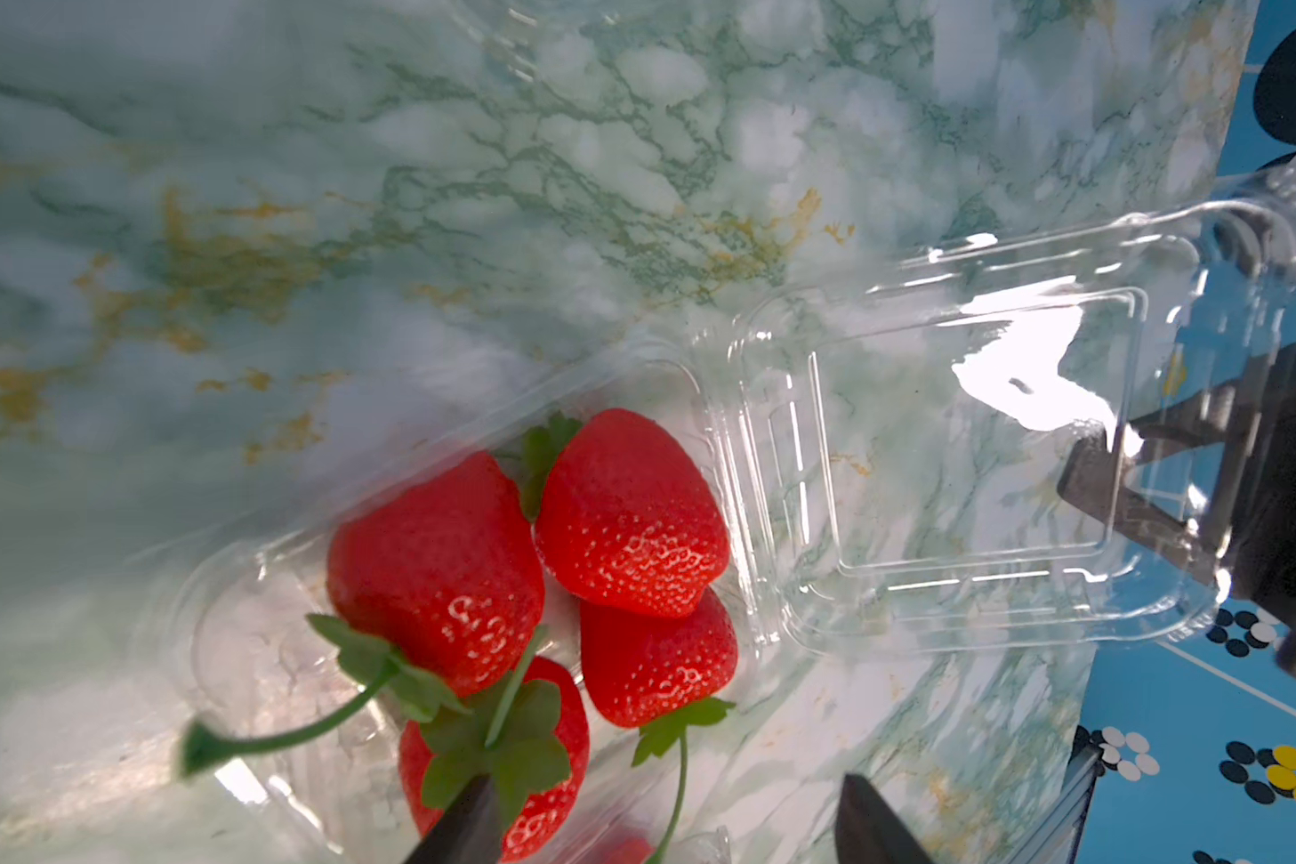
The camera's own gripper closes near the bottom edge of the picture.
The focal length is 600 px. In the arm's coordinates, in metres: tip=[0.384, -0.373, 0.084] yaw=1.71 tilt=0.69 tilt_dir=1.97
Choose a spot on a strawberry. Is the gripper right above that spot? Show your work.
Strawberry: at (631, 533)
Spot straight below the gripper: (532, 676)
Gap right in the picture: about 0.019 m
Gap up in the picture: about 0.029 m
Picture right, in the arm's axes = (cos(yaw), sin(yaw)) = (cos(1.71), sin(1.71)) = (-0.139, 0.990)
Picture up, in the arm's axes = (-sin(yaw), cos(yaw)) = (-0.990, -0.139)
Move = gap right * picture right + gap up * picture up = 0.019 * (-0.139, 0.990) + 0.029 * (-0.990, -0.139) = (-0.031, 0.015) m
New position = tip + move = (0.384, -0.373) + (-0.031, 0.015) = (0.353, -0.358) m
Distance to move = sqrt((-0.031)^2 + 0.015^2) = 0.034 m
Lined up (within 0.02 m)? 0.034 >= 0.02, so no
